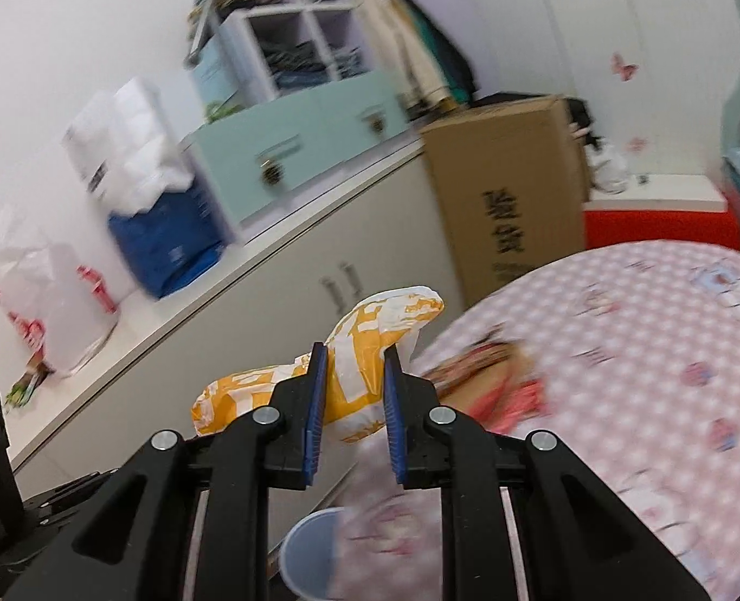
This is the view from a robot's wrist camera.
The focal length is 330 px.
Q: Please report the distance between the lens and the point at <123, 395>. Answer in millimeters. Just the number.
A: 461
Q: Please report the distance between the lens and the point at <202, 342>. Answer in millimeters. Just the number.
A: 576
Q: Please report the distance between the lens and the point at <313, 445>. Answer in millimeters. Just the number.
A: 74
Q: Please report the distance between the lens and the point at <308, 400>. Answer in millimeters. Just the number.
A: 86
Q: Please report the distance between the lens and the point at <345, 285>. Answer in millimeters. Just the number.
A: 831
